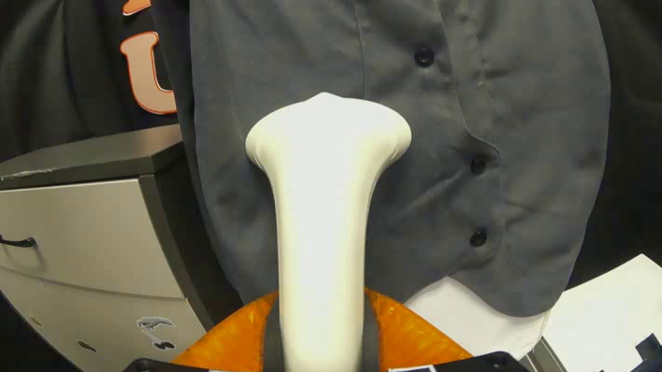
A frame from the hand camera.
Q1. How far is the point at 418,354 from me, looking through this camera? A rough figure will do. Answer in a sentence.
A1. The point at 418,354 sits about 85 millimeters away.

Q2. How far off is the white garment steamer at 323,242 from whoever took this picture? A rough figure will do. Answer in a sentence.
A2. It's roughly 125 millimeters from the lens.

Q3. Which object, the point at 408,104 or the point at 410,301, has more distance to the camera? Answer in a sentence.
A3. I'd go with the point at 410,301.

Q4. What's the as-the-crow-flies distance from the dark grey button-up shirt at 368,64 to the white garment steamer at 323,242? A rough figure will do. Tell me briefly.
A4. Approximately 169 millimeters.

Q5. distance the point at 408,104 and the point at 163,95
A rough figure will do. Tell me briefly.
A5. Roughly 893 millimeters.

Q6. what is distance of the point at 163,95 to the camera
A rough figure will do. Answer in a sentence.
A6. The camera is 837 millimeters from the point at 163,95.

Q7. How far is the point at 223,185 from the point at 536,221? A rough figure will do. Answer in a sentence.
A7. I'd say 285 millimeters.

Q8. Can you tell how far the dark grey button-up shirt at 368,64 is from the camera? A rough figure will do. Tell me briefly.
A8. Estimated at 221 millimeters.

